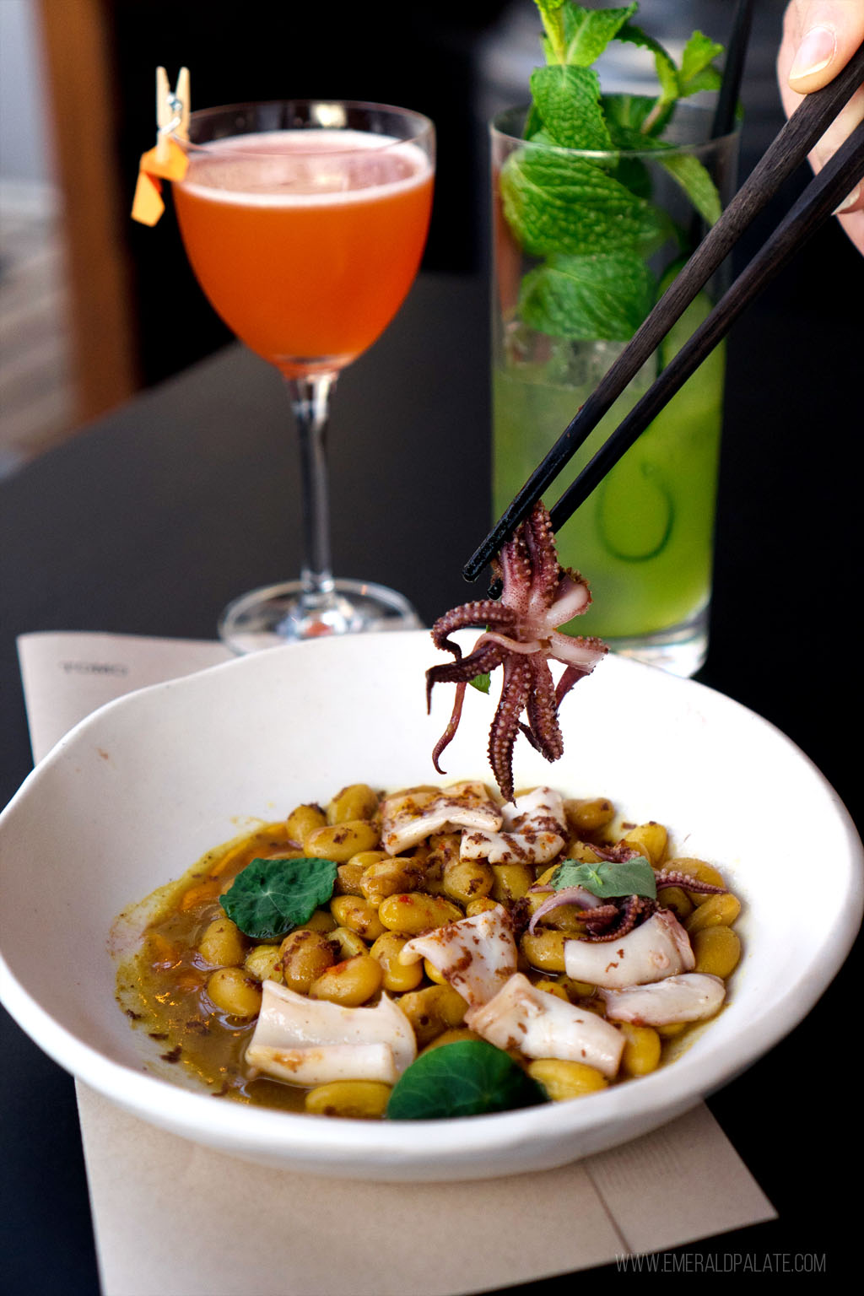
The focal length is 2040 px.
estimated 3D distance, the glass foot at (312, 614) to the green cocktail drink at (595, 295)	15 cm
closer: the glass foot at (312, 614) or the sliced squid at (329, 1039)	the sliced squid
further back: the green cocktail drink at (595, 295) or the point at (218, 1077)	the green cocktail drink at (595, 295)
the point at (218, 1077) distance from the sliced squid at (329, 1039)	3 cm
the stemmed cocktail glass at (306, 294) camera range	63 cm
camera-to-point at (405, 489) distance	75 cm
